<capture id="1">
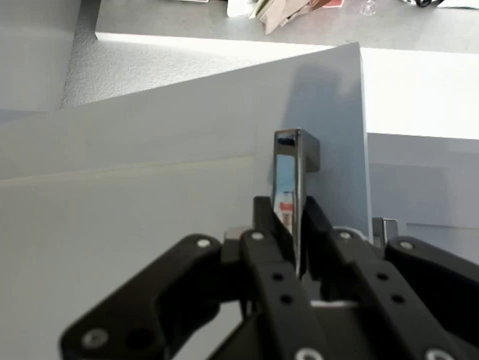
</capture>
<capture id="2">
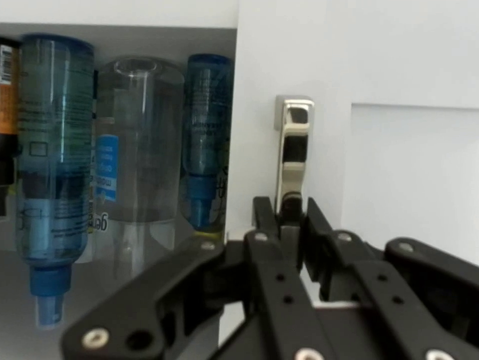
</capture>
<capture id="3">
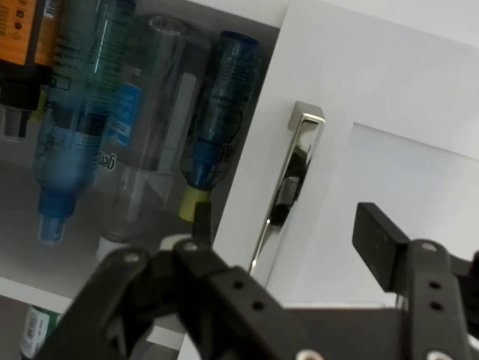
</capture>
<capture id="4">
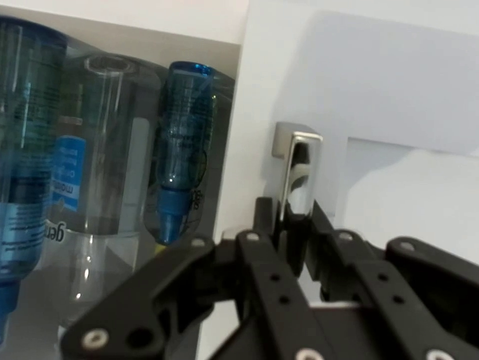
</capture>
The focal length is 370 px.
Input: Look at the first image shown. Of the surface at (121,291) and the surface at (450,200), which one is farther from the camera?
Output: the surface at (450,200)
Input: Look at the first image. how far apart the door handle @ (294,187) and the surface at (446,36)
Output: 82.1 centimetres
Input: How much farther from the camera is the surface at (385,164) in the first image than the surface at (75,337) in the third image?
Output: 28.7 centimetres
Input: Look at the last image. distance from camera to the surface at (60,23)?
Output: 19.8 centimetres
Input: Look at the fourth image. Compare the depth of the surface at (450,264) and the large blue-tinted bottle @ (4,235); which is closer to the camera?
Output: the surface at (450,264)
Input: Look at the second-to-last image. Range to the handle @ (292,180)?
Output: 19.8 centimetres
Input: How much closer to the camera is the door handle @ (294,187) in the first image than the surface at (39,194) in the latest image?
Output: 6.6 centimetres
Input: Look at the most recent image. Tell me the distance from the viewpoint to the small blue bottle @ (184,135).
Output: 24.8 centimetres
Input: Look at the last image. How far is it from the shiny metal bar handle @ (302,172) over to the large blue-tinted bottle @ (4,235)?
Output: 17.5 centimetres
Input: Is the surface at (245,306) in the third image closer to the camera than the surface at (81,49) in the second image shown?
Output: yes
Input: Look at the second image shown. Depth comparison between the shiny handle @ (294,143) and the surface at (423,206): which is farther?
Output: the surface at (423,206)
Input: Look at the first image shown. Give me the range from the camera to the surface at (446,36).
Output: 79.8 centimetres
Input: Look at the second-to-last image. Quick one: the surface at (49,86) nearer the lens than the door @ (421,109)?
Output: no
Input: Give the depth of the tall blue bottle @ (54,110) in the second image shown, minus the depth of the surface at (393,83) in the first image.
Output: -55.2 centimetres
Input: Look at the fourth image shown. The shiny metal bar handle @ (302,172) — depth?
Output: 14.8 centimetres
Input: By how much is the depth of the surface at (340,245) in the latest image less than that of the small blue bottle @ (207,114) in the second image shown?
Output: 13.6 centimetres
